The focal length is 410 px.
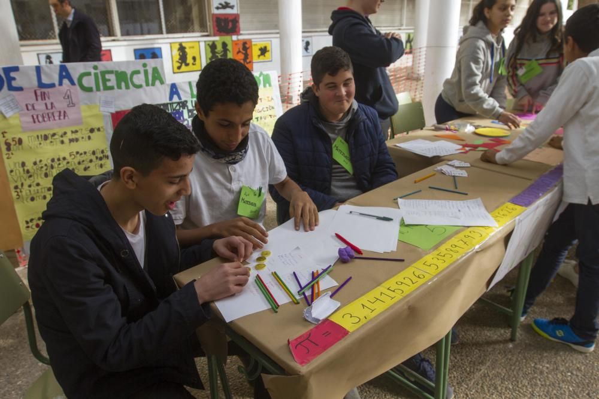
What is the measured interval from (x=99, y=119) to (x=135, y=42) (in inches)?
143

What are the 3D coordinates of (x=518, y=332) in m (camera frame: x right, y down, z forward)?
(1.04, 0.63, 1.95)

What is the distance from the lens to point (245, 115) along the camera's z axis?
4.27ft

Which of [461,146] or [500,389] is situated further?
[461,146]

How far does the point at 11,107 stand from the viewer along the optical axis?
7.06 feet

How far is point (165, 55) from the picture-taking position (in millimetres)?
5773

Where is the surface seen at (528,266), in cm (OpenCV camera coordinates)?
(100, 29, 179)

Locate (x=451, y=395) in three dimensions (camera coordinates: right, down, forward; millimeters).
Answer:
(592, 766, 1602)

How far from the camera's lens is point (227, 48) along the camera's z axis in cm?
615

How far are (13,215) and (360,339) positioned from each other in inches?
88.1

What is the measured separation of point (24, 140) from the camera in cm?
222

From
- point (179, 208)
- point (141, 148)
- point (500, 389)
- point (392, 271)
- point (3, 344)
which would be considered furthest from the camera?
point (3, 344)

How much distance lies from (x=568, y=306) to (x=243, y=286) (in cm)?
194

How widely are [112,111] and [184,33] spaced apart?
13.1 feet

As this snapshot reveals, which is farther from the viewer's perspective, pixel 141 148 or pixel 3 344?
pixel 3 344

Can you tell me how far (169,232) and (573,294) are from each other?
2.18 m

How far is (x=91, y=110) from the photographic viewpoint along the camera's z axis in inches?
95.1

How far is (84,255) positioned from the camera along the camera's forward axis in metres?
0.88

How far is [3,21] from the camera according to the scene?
2.71 meters

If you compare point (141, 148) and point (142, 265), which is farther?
point (142, 265)

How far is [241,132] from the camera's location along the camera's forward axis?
134 centimetres

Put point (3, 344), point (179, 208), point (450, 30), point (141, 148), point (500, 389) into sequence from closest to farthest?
point (141, 148)
point (179, 208)
point (500, 389)
point (3, 344)
point (450, 30)

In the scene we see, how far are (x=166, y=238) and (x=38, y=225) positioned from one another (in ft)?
5.29
